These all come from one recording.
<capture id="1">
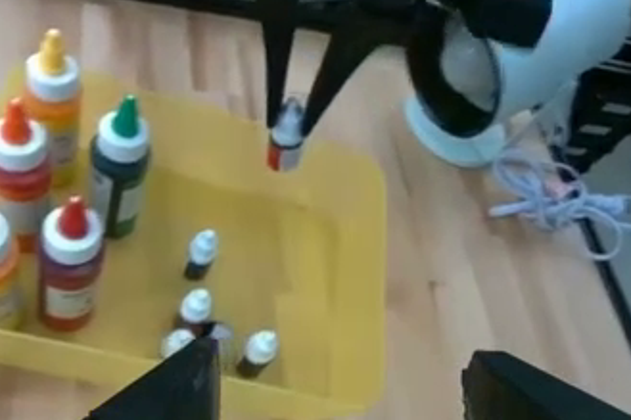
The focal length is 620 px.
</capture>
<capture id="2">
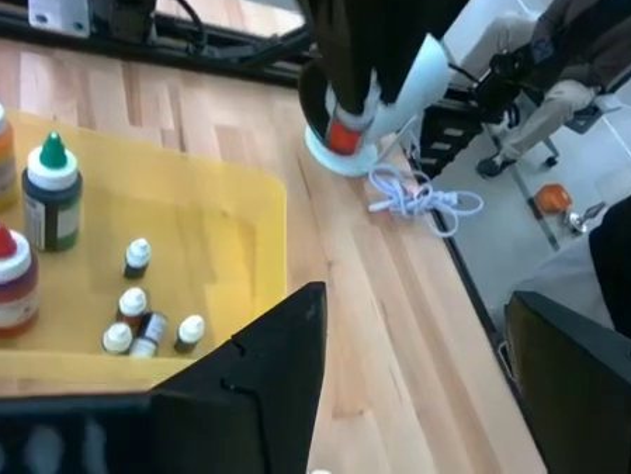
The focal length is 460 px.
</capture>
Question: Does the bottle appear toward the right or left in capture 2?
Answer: Left

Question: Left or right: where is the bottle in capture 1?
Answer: Left

